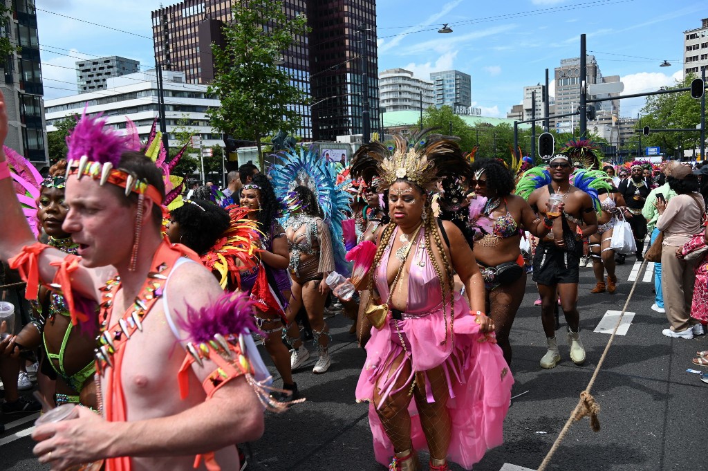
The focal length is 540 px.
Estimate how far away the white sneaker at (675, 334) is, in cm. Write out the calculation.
Opposite edges: (662, 334), (693, 333)
True size across the view ~ 37.4 cm
Apparent size = sqrt((693 - 662)**2 + (334 - 333)**2) = 31 px
Depth = focal length * true size / apparent size = 540 * 37.4 / 31 = 651.5 cm
